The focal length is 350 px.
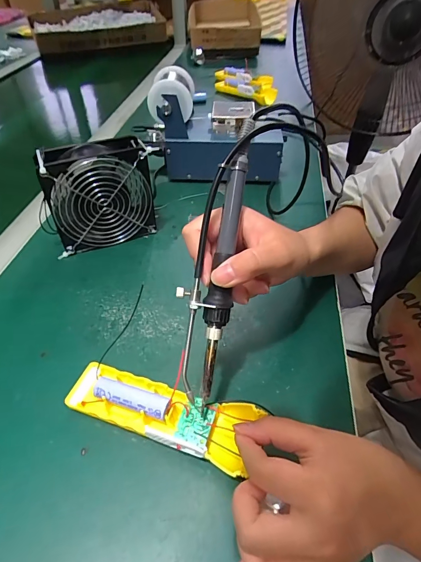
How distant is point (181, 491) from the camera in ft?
0.861

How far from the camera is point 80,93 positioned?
1168mm

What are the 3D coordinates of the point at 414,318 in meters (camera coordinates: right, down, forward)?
(0.185, 0.034, 0.315)

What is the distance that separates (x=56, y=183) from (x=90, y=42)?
94.2 centimetres

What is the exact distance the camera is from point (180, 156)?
529 millimetres

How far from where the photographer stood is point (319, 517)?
191 mm

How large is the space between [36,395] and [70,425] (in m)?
0.048

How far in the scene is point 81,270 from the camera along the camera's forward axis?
425mm

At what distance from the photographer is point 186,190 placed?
546 millimetres

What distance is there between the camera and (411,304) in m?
0.317

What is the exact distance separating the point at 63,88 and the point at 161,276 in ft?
3.423

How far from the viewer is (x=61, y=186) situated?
0.378m

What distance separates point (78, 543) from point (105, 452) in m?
0.060

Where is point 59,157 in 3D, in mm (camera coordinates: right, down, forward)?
(-169, -139, 388)

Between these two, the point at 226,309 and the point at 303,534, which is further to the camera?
the point at 226,309

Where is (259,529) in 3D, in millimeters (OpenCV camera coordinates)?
(27, 138, 192)

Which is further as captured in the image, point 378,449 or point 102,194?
point 102,194

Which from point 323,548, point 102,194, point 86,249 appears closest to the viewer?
point 323,548

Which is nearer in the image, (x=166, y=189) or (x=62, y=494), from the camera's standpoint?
(x=62, y=494)

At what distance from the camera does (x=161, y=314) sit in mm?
378

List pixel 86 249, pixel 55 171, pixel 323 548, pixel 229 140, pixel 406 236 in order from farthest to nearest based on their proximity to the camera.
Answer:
pixel 229 140 → pixel 86 249 → pixel 55 171 → pixel 406 236 → pixel 323 548

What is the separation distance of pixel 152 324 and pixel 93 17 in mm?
1167
